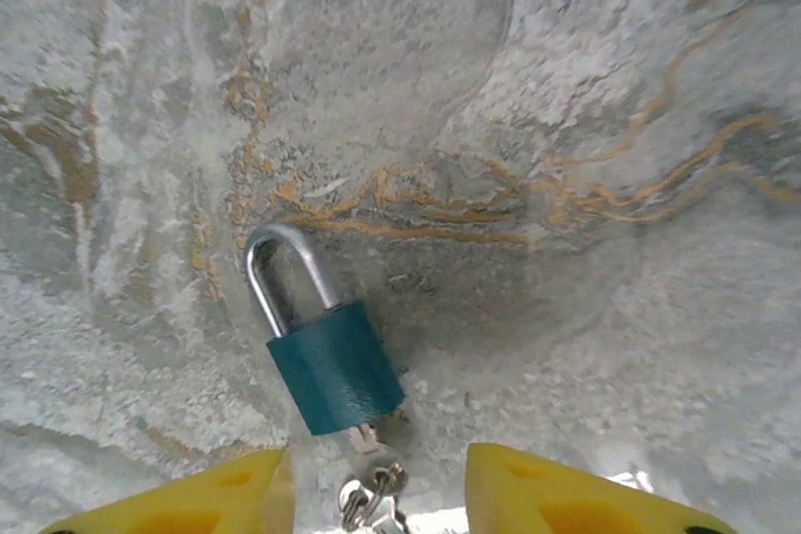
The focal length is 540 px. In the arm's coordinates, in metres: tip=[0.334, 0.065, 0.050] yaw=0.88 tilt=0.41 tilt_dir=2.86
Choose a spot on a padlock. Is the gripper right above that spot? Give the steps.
Padlock: at (334, 364)
Where the gripper would land: (403, 409)
Error right in the picture ≈ -0.013 m
Error up in the picture ≈ 0.014 m
Picture right, in the arm's axes = (cos(yaw), sin(yaw)) = (cos(0.88), sin(0.88)) = (0.637, 0.771)
Picture up, in the arm's axes = (-sin(yaw), cos(yaw)) = (-0.771, 0.637)
Move = error right × picture right + error up × picture up = -0.013 × (0.637, 0.771) + 0.014 × (-0.771, 0.637) = (-0.019, -0.001) m
Target = tip + move = (0.334, 0.065) + (-0.019, -0.001) = (0.315, 0.064) m
Distance to move = √((-0.019)² + (-0.001)²) = 0.019 m
Lined up (within 0.02 m)? 0.019 < 0.02, so yes
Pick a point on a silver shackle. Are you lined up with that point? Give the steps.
Silver shackle: at (269, 234)
Where the gripper would land: (403, 409)
Error right in the picture ≈ -0.031 m
Error up in the picture ≈ 0.042 m
Picture right, in the arm's axes = (cos(yaw), sin(yaw)) = (cos(0.88), sin(0.88)) = (0.637, 0.771)
Picture up, in the arm's axes = (-sin(yaw), cos(yaw)) = (-0.771, 0.637)
Move = error right × picture right + error up × picture up = -0.031 × (0.637, 0.771) + 0.042 × (-0.771, 0.637) = (-0.052, 0.003) m
Target = tip + move = (0.334, 0.065) + (-0.052, 0.003) = (0.282, 0.068) m
Distance to move = √((-0.052)² + 0.003²) = 0.052 m
Lined up (within 0.02 m)? 0.052 ≥ 0.02, so no
